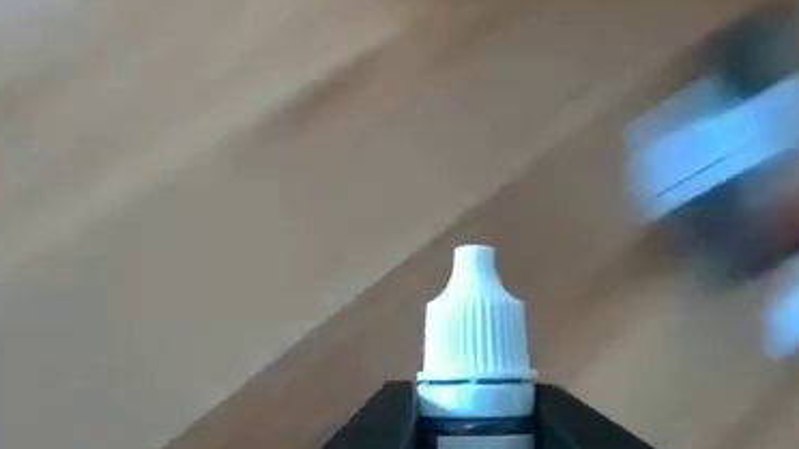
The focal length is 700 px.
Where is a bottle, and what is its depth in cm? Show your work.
Location: (475, 379)
Opposite edges: (419, 421), (533, 421)
Apparent size = 533 − 419 = 114 px
Actual size ≈ 1.6 cm
Distance = focal length × actual size / apparent size = 700 × 1.6 / 114 = 9.8 cm
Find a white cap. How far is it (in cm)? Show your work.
Location: (475, 314)
Opposite edges: (426, 313), (523, 313)
Apparent size = 523 − 426 = 97 px
Actual size ≈ 1.4 cm
Distance = focal length × actual size / apparent size = 700 × 1.4 / 97 = 10.1 cm
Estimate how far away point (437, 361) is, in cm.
9.7
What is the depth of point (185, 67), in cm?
14.2
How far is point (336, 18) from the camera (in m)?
0.154
